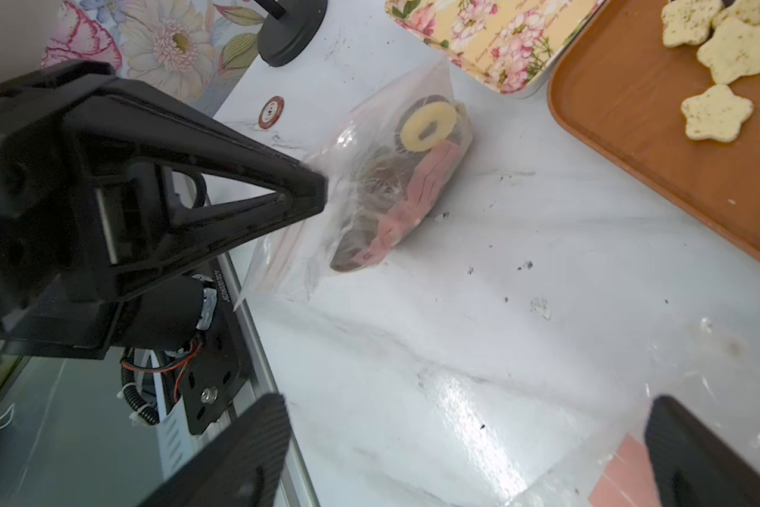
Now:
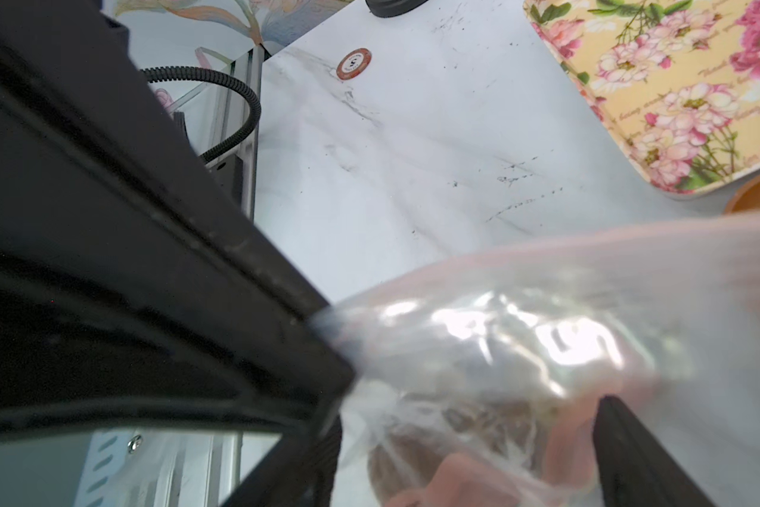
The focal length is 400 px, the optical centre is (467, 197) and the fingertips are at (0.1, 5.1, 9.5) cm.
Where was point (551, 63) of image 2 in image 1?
[419, 44]
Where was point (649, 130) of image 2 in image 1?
[496, 60]
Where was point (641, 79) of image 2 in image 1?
[482, 28]
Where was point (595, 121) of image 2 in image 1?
[458, 70]
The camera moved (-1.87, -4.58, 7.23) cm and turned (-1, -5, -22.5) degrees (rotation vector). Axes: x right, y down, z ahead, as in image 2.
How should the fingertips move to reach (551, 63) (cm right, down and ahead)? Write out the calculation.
In image 1: (419, 44)
Lens distortion: small, but non-square pixels can throw off triangulation
Depth by eye ≈ 29.1 cm
Right of the camera ≈ 6.2 cm
Down from the camera ≈ -9.0 cm
Offset = (right, down, depth) − fingertips = (6.2, -9.0, 29.1) − (0.1, 5.1, 9.5) = (6.1, -14.1, 19.6) cm
Between the fingers? no
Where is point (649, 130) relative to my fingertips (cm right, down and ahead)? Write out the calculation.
In image 1: (496, 60)
Lens distortion: small, but non-square pixels can throw off triangulation
Depth by eye ≈ 22.6 cm
Right of the camera ≈ 10.3 cm
Down from the camera ≈ -3.5 cm
Offset = (right, down, depth) − fingertips = (10.3, -3.5, 22.6) − (0.1, 5.1, 9.5) = (10.2, -8.6, 13.1) cm
Between the fingers? no
